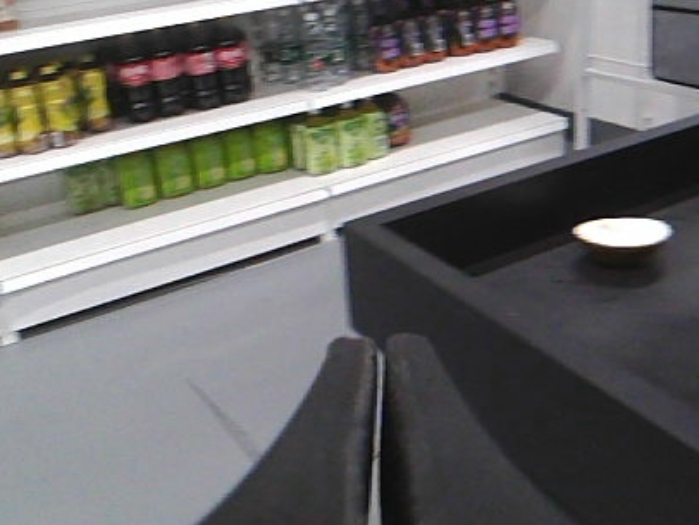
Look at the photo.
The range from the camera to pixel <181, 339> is 215.4 cm.
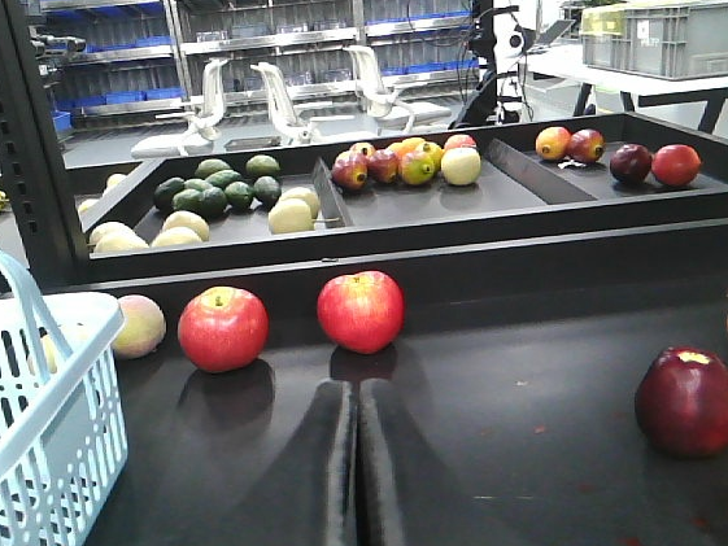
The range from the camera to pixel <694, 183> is 121.6 cm.
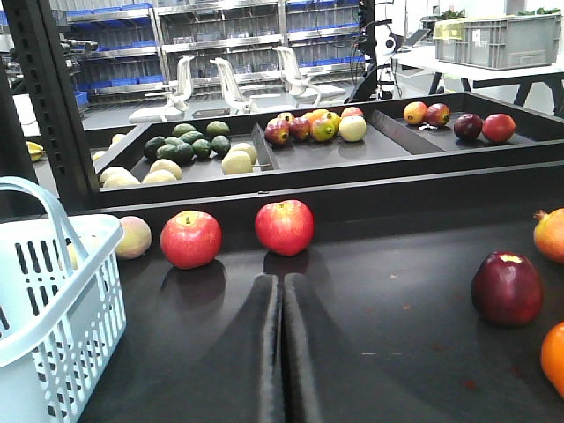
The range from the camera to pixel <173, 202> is 83.3 cm.
